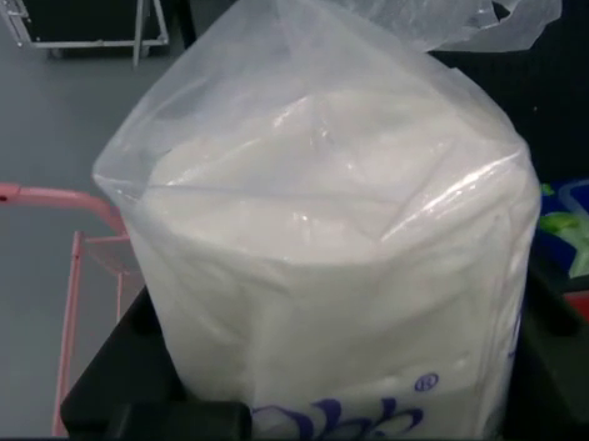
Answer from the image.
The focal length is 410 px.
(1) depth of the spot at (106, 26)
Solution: 212 centimetres
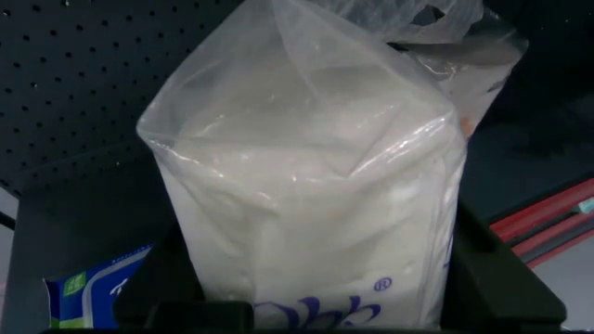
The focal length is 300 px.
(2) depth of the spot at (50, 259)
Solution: 38 centimetres
